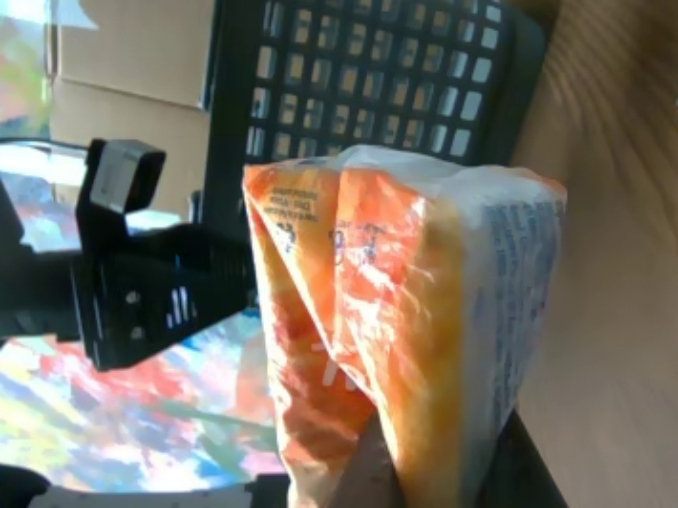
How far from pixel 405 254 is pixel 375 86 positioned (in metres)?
0.491

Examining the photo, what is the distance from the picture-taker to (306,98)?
0.543 meters

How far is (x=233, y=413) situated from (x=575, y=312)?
1.017 m

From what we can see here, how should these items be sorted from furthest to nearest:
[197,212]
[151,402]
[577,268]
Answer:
1. [151,402]
2. [197,212]
3. [577,268]

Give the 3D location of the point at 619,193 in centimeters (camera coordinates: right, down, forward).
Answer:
(15.7, -3.4, 32.8)

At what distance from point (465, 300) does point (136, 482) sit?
4.803ft

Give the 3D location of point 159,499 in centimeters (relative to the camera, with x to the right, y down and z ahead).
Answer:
(-15.9, 22.2, 59.5)

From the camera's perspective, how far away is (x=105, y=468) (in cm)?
137.0

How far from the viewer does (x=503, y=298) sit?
0.069 meters

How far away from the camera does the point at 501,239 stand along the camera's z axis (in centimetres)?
6.8

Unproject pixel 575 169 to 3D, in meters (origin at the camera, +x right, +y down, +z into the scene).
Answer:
(0.160, -0.057, 0.400)

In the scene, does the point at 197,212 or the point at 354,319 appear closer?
the point at 354,319

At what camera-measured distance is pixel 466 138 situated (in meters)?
0.554

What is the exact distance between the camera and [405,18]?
51.5cm

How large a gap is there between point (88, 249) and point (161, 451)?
3.459ft

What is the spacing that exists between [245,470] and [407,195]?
1.374m

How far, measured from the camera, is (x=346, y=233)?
0.075m

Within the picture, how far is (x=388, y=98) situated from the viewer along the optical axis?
0.540 meters

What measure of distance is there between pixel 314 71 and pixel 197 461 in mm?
1035

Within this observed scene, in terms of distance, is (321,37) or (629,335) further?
(321,37)

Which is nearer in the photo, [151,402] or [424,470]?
[424,470]

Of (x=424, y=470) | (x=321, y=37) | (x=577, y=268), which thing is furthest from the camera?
(x=321, y=37)

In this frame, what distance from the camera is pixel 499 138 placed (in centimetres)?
55.5
